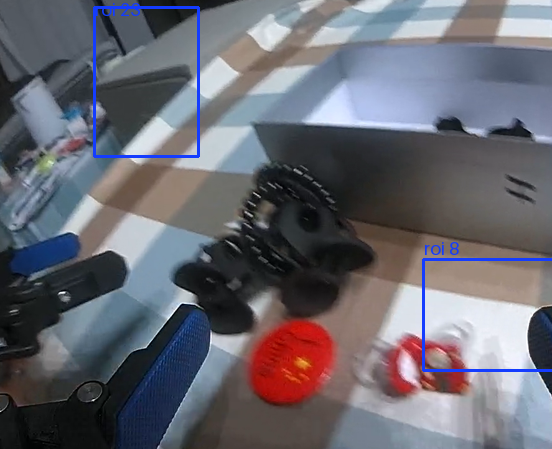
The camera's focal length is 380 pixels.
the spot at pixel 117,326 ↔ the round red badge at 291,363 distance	136 millimetres
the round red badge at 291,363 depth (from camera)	161 millimetres
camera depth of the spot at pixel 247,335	190 millimetres
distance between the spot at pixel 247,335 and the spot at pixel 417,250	96 millimetres
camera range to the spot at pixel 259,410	158 millimetres
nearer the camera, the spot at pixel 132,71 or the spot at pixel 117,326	the spot at pixel 117,326
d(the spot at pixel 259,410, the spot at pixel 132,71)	631 millimetres
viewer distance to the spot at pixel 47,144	1052 millimetres
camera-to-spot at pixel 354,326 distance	169 millimetres
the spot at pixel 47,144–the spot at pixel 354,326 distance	1211 millimetres
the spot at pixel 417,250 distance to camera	182 millimetres
